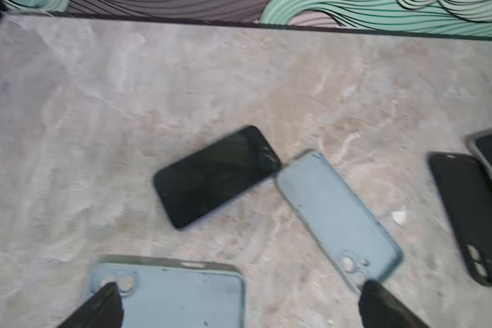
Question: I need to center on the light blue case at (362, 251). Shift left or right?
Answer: Right.

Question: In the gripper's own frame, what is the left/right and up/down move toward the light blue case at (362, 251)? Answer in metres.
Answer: 0.140 m to the right and 0.138 m down.

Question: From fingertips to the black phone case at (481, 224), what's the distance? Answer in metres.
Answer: 0.370 m.

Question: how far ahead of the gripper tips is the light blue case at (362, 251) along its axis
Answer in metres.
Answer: 0.143 m.

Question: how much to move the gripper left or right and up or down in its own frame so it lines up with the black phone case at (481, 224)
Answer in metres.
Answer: 0.299 m to the right and 0.131 m down.

